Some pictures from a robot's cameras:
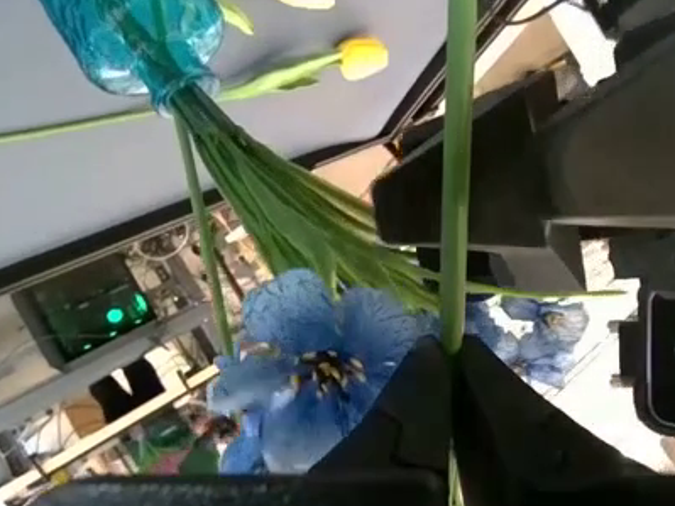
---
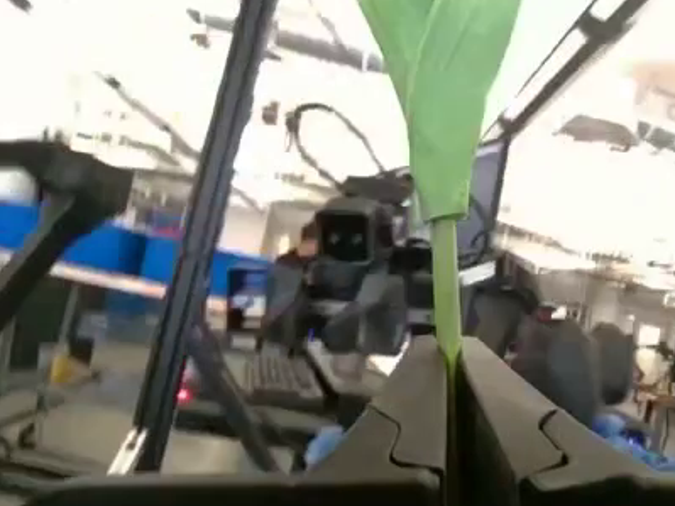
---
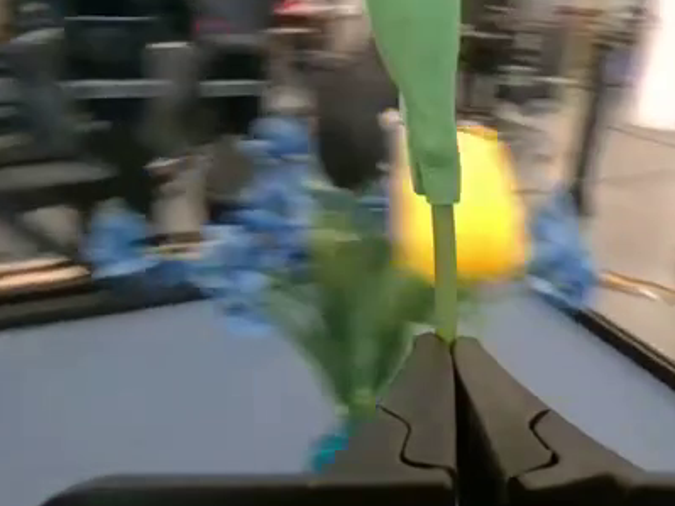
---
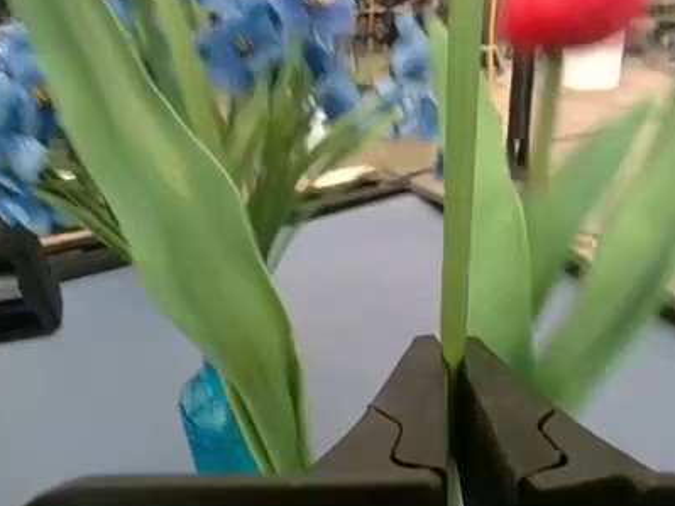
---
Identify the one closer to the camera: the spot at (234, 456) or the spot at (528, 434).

The spot at (528, 434).

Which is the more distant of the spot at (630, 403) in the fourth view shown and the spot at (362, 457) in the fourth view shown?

The spot at (630, 403) in the fourth view shown.

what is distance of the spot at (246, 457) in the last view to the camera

29.3 cm.

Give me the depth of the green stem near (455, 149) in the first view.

9.4 cm.

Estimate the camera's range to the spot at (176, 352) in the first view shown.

305.6 cm.

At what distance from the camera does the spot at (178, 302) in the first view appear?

293.2 cm.

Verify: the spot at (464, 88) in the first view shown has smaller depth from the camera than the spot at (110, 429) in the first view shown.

Yep.

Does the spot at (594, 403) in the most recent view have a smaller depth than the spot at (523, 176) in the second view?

Yep.

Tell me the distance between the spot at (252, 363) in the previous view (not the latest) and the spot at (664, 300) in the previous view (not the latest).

268.6 cm.

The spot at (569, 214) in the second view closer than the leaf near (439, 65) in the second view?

Nope.

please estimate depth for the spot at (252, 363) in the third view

59.8 cm.

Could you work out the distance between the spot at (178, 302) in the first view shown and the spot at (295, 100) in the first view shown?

252.7 cm.

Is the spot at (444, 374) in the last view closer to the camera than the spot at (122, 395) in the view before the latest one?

Yep.

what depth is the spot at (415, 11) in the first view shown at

51.9 cm.

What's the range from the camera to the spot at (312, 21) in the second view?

403.5 cm.

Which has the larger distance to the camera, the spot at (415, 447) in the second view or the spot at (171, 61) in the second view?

The spot at (171, 61) in the second view.

